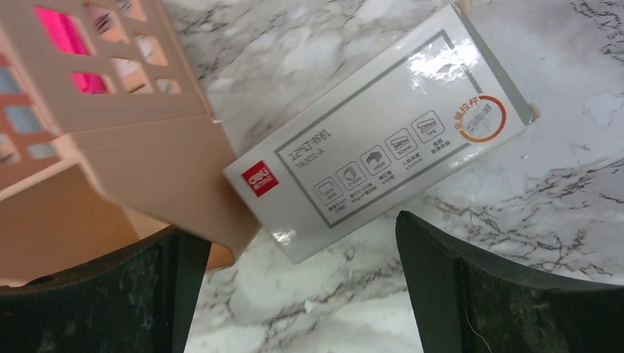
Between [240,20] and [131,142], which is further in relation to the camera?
[240,20]

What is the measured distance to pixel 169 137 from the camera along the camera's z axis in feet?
0.42

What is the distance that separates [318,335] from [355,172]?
121 millimetres

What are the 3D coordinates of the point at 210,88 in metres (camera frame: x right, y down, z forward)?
(-0.055, -0.047, 0.167)

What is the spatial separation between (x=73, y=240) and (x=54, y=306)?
12.8 cm

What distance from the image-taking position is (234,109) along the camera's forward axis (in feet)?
0.55

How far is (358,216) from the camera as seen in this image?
0.14m

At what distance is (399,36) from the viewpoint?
0.480 feet

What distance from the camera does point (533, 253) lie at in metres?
0.16

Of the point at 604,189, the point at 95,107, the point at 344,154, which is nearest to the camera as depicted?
the point at 95,107

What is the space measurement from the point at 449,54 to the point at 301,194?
77 millimetres

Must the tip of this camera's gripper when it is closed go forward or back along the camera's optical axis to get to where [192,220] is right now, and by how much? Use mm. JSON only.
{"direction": "back", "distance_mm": 26}

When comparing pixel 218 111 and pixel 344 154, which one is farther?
pixel 218 111

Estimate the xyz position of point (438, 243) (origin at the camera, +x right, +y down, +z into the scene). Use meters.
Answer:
(0.039, 0.021, 0.101)

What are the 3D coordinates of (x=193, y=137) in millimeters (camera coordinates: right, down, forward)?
(-54, -19, 144)

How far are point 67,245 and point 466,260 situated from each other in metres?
0.18

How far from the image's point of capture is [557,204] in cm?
15.4

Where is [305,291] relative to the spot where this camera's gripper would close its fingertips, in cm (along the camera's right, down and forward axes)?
(0.0, 4.9, 4.1)

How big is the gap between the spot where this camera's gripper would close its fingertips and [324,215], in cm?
1.6

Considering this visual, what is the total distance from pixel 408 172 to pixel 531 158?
7.1 cm

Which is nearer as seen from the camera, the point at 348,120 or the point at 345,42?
the point at 348,120

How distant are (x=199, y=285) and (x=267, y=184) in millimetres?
51

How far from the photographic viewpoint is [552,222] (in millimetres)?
157

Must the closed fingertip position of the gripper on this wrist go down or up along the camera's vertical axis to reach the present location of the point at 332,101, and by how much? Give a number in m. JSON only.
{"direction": "up", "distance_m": 0.048}

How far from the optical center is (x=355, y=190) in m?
0.13

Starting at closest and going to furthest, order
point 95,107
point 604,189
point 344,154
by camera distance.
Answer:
1. point 95,107
2. point 344,154
3. point 604,189

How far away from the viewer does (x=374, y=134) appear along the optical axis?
12.4cm
